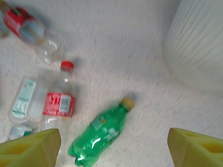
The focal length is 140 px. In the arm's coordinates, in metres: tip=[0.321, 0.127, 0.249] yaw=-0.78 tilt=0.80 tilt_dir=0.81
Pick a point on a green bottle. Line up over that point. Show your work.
Green bottle: pixel (100, 135)
Spot straight below the gripper: (116, 133)
Gap right in the image: about -0.029 m
Gap up in the image: about -0.003 m
Image right, in the arm's axes = (cos(yaw), sin(yaw)) = (cos(-0.78), sin(-0.78)) = (0.711, -0.703)
Image up, in the arm's axes = (-sin(yaw), cos(yaw)) = (0.703, 0.711)
Move = gap right * image right + gap up * image up = -0.029 * (0.711, -0.703) + (-0.003) * (0.703, 0.711) = (-0.023, 0.018) m
New position = tip + move = (0.321, 0.127) + (-0.023, 0.018) = (0.298, 0.145) m
Distance to move = sqrt((-0.023)^2 + 0.018^2) = 0.029 m
Lined up before moving (within 0.02 m)? 0.029 >= 0.02, so no
